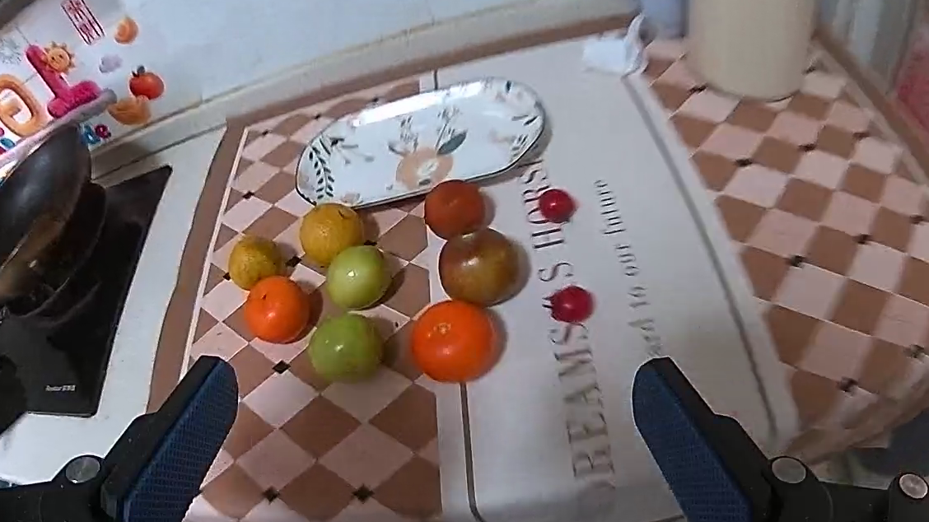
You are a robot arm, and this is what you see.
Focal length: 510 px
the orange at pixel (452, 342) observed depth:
36.9 centimetres
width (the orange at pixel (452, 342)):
6.5 centimetres
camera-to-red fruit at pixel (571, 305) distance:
38.6 centimetres
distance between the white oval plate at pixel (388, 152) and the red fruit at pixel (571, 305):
28.6 centimetres
